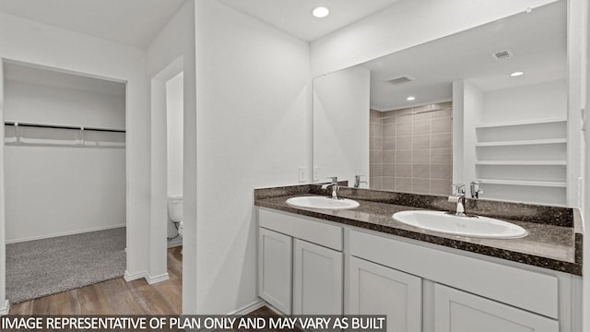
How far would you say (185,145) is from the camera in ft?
6.46

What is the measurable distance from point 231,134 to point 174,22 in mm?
1018

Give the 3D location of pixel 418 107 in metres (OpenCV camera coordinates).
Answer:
(0.88, -0.42, 1.95)

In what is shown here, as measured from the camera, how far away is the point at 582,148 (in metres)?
1.12

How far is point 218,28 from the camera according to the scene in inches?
76.4

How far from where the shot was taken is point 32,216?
397 centimetres

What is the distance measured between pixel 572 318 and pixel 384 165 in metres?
1.34

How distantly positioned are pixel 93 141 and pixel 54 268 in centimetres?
225

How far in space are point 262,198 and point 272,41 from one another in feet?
4.30

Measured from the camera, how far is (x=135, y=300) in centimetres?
233

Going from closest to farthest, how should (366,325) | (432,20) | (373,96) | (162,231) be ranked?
(366,325)
(432,20)
(373,96)
(162,231)

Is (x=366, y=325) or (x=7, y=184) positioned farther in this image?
(x=7, y=184)

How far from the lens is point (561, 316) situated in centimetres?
92

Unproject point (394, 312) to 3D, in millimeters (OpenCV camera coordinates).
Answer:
(493, 726, 1358)

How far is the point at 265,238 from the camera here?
2117mm

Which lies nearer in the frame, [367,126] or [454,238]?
[454,238]

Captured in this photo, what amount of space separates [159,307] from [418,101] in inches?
101

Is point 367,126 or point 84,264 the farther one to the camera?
point 84,264

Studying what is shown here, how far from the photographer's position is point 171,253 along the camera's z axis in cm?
350

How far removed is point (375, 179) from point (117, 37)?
8.65 ft

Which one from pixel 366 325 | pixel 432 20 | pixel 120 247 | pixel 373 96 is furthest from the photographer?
pixel 120 247

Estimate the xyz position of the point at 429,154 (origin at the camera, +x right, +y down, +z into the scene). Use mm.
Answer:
(925, -80, 1886)

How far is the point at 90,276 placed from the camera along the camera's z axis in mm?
2742
